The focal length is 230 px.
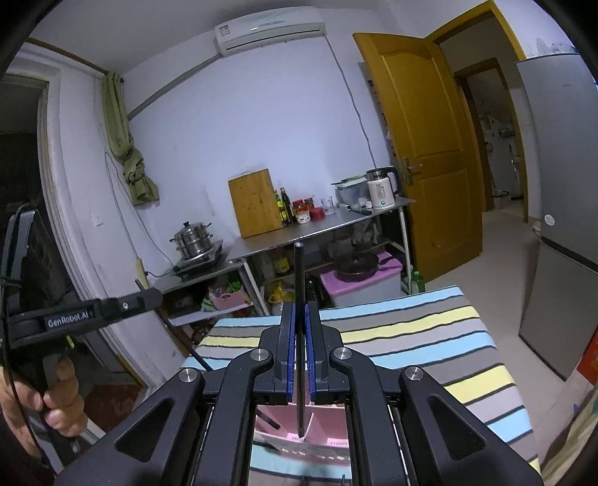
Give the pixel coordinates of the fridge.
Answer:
(561, 209)

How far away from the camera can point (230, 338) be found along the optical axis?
24.20 inches

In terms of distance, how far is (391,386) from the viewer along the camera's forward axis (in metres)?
0.062

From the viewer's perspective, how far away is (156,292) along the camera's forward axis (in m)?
0.178

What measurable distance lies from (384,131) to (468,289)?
139.5 centimetres

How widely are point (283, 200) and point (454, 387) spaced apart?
1.524m

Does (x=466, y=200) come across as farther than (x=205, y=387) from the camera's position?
Yes

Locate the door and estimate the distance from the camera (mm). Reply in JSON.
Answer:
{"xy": [422, 150], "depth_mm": 1305}

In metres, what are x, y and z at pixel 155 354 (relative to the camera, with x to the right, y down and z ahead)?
(-0.928, 0.675, 1.180)

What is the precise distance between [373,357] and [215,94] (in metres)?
1.857

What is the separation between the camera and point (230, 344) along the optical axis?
583 millimetres

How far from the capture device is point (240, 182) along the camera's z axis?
1.571m

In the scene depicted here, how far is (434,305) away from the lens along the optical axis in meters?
0.482

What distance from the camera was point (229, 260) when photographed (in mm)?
1286

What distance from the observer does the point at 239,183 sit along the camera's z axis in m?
1.575

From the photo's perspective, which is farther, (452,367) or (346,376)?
(452,367)

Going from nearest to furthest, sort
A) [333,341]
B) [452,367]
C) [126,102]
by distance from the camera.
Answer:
[333,341] < [452,367] < [126,102]

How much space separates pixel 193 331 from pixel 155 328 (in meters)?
0.327

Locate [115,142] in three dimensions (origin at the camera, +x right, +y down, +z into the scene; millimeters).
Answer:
(-1289, -771, 1107)
